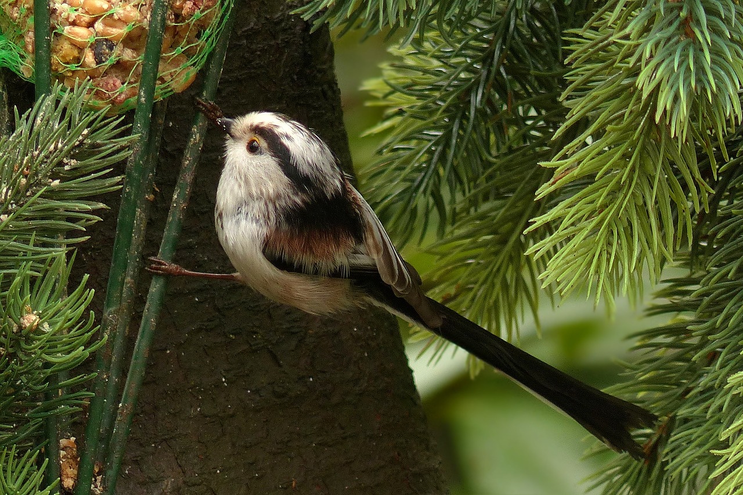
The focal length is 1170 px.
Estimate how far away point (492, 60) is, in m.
0.289
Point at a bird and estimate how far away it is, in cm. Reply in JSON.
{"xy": [359, 259], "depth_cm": 31.5}
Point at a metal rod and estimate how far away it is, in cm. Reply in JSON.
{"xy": [166, 253], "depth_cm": 25.6}
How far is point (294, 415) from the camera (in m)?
0.302
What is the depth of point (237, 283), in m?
0.302
